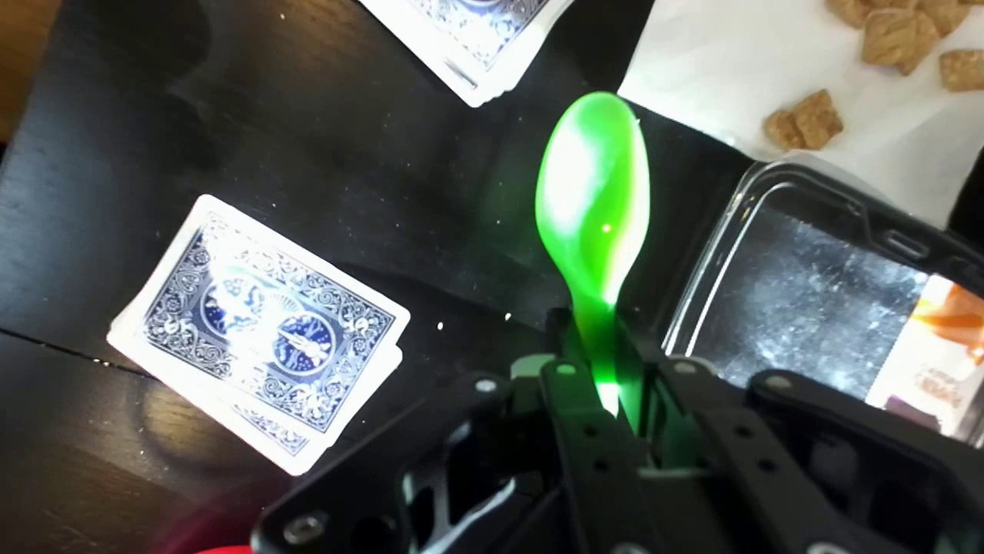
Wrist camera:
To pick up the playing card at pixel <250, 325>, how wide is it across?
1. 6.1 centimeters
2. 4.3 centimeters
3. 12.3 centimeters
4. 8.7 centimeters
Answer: 4
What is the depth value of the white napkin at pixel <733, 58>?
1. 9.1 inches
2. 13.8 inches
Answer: 1
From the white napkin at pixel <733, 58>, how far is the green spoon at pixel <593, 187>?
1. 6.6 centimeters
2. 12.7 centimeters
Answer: 2
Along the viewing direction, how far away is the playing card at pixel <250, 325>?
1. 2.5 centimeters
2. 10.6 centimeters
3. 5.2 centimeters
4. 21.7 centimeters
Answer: 4
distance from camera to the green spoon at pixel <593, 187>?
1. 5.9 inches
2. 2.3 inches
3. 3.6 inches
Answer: 1
